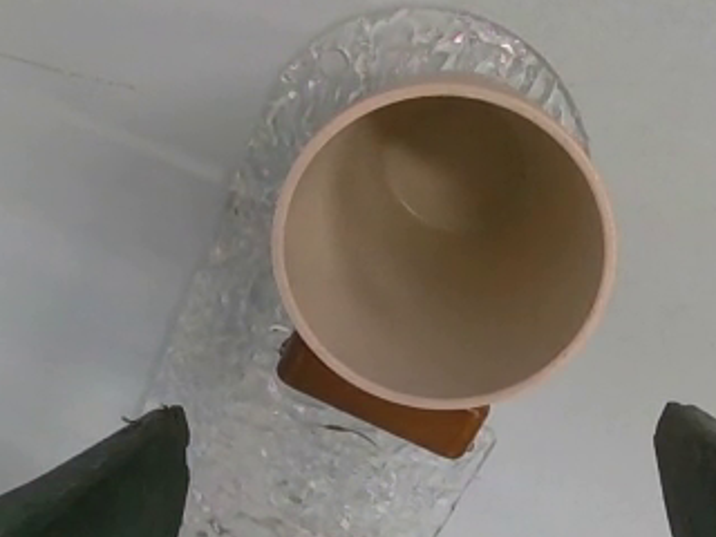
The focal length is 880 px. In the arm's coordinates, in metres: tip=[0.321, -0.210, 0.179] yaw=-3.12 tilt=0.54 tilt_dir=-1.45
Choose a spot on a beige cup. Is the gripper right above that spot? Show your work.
Beige cup: pixel (441, 238)
Where the gripper would land: (457, 197)
Gap right in the picture: about -0.005 m
Gap up in the picture: about -0.013 m
Picture right, in the arm's axes = (cos(yaw), sin(yaw)) = (cos(-3.12), sin(-3.12)) = (-1.000, -0.022)
Picture up, in the arm's axes = (-sin(yaw), cos(yaw)) = (0.022, -1.000)
Move = gap right * picture right + gap up * picture up = -0.005 * (-1.000, -0.022) + (-0.013) * (0.022, -1.000) = (0.005, 0.013) m
New position = tip + move = (0.321, -0.210) + (0.005, 0.013) = (0.326, -0.197) m
Distance to move = sqrt(0.005^2 + 0.013^2) = 0.014 m
Lined up (within 0.02 m)? 0.014 < 0.02, so yes
